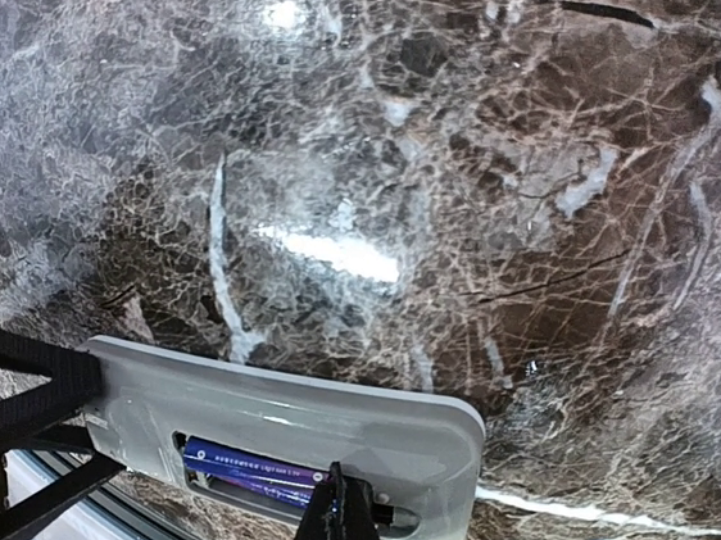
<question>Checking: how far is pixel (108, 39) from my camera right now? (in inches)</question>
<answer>3.5</answer>
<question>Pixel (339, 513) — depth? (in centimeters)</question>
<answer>7.6</answer>
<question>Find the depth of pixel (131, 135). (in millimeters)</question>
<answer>99</answer>
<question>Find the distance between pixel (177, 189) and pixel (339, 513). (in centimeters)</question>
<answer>8.3</answer>
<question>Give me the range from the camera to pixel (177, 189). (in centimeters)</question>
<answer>10.1</answer>
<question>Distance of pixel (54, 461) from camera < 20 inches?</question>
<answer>yep</answer>
